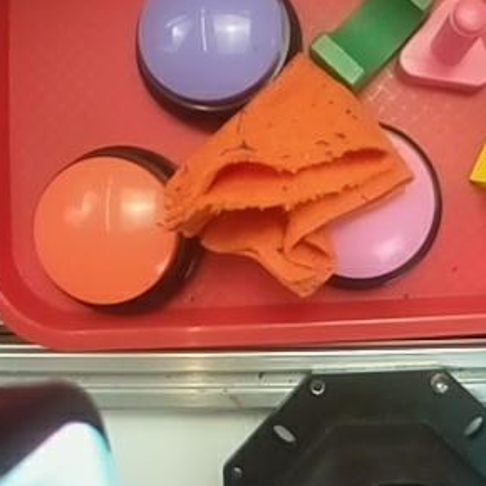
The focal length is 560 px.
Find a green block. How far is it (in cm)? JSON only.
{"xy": [374, 27], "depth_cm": 28.3}
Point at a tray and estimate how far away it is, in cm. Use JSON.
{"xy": [0, 144], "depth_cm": 29.2}
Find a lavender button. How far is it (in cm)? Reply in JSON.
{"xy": [215, 31], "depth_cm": 26.6}
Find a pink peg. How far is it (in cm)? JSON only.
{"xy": [453, 41], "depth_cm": 26.2}
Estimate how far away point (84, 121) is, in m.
0.297
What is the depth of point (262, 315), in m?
0.290
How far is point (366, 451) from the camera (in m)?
0.227
